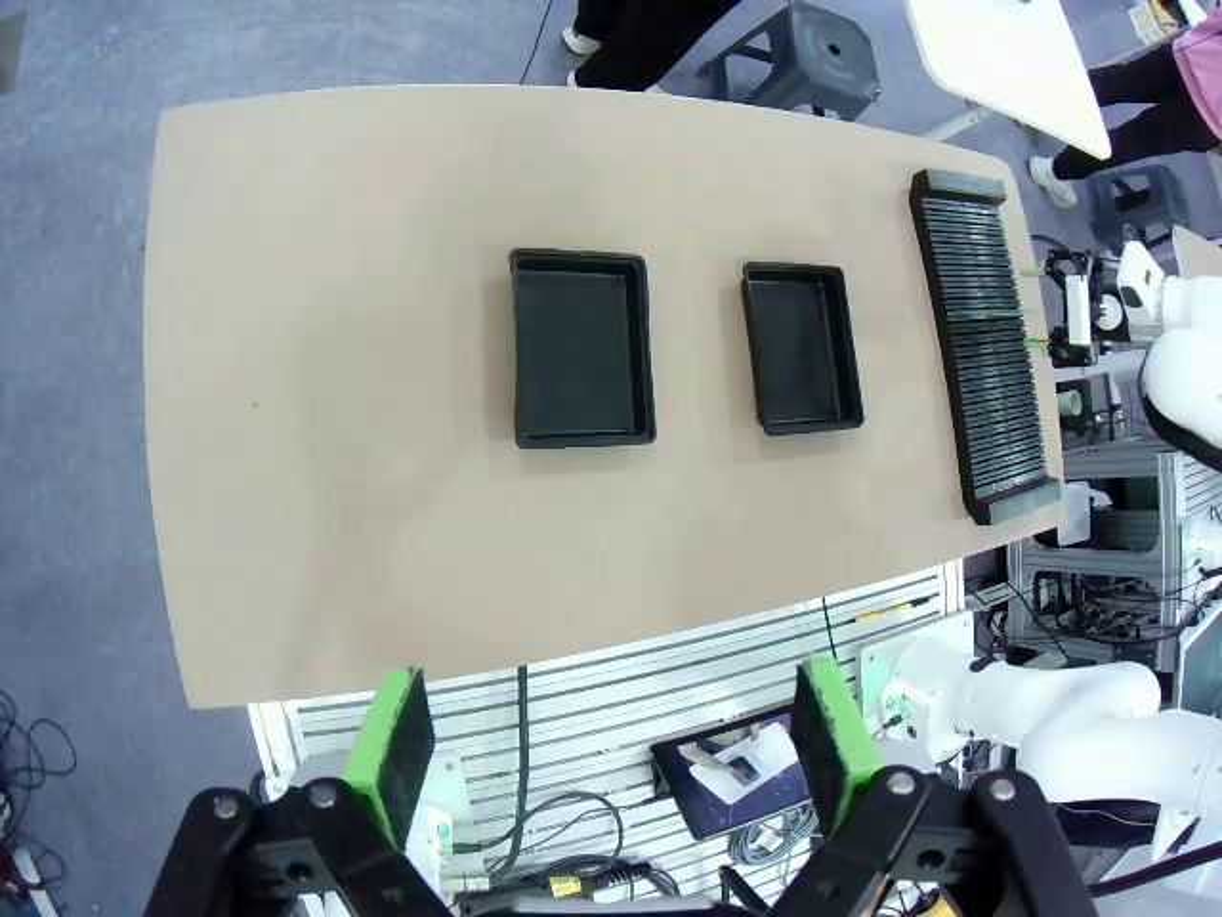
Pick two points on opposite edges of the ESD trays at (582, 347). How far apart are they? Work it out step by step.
Real size ≈ 13.0 cm
Endpoints: (516, 349), (648, 346)
Apparent size = sqrt((648 - 516)^2 + (349 - 346)^2) = 132 px
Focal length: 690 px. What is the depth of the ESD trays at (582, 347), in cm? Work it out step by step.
Distance from the camera = focal length * real size / apparent size = 690 * 13.0 / 132 = 68.0 cm
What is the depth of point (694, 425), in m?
0.713
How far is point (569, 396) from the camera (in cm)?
66.6
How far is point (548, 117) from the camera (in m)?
0.665
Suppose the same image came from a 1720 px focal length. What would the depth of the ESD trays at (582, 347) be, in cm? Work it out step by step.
Distance from the camera = focal length * real size / apparent size = 1720 * 13.0 / 132 = 169.4 cm
